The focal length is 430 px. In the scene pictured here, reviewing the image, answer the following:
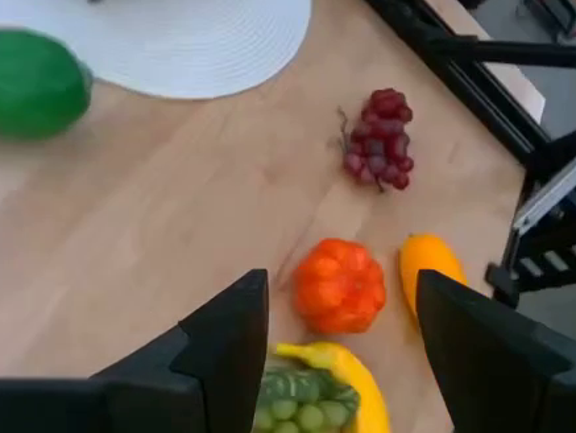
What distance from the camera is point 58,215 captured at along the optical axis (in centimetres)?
29.9

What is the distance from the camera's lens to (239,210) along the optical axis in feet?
1.199

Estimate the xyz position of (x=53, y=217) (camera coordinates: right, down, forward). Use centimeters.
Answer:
(-16.1, 0.0, 29.7)

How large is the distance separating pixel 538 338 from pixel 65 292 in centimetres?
29.1

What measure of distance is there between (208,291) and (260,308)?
25.1 centimetres

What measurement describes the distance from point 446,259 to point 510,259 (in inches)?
7.05

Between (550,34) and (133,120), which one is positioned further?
(550,34)

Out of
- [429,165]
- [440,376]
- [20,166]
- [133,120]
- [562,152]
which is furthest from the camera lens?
[562,152]

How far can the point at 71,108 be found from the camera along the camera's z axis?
0.931ft

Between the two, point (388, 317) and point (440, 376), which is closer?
point (440, 376)

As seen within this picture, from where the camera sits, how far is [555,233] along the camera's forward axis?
2.100 feet

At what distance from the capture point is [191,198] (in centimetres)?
34.9

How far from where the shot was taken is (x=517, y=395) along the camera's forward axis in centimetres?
6.2

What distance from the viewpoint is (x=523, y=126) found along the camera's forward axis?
60.0 cm

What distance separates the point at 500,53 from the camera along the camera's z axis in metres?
0.507

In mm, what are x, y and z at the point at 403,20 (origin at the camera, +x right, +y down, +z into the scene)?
(148, -250, 537)

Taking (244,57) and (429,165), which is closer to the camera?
(244,57)

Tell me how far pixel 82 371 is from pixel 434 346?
0.258 m

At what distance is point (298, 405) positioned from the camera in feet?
0.969

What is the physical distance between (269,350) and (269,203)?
0.125 meters

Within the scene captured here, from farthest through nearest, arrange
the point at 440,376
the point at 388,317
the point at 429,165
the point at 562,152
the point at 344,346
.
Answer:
1. the point at 562,152
2. the point at 429,165
3. the point at 388,317
4. the point at 344,346
5. the point at 440,376

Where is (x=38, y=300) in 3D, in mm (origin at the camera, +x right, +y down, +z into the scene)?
(-161, 54, 278)

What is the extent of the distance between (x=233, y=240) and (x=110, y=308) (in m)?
0.106
